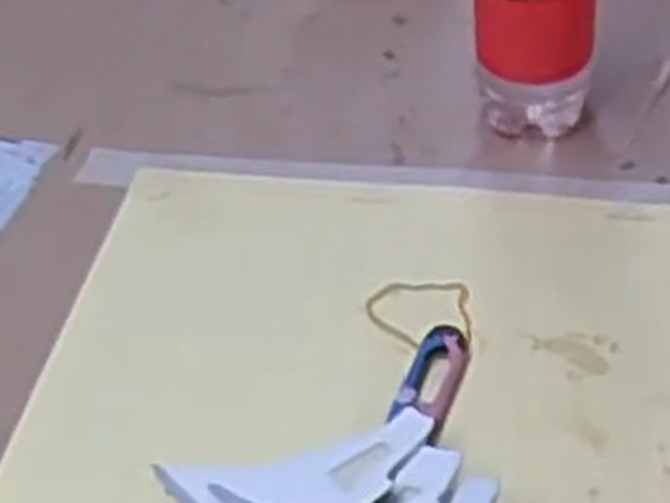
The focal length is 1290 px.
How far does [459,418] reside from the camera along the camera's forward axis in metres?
0.504

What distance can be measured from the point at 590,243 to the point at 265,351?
5.79 inches

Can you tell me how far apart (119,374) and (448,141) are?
0.189 metres

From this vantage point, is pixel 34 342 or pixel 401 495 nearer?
pixel 401 495

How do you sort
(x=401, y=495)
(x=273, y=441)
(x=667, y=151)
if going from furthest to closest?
(x=667, y=151) > (x=273, y=441) > (x=401, y=495)

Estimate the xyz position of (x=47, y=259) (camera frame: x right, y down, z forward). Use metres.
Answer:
(-0.131, 0.003, 0.595)

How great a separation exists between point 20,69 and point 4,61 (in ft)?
0.044

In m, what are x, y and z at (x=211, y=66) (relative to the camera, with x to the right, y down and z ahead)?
(-0.064, -0.096, 0.666)

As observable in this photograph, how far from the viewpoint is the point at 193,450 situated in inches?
20.08

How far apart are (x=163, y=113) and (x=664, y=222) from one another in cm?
25.3

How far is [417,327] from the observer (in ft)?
1.756

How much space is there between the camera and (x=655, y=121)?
599 millimetres

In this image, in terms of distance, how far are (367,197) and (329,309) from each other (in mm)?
65

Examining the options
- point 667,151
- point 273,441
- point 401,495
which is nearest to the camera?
point 401,495

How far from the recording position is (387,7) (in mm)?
680

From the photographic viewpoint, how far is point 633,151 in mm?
587

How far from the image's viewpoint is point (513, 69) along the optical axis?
560 mm

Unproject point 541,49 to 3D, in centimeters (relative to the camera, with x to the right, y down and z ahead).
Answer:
(9.0, -8.8, 55.2)

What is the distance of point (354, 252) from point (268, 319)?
0.048 meters

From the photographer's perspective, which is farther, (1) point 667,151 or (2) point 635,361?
(1) point 667,151

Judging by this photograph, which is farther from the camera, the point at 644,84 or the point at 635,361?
the point at 644,84

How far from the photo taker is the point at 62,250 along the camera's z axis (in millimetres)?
598

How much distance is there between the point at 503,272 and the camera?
552 millimetres
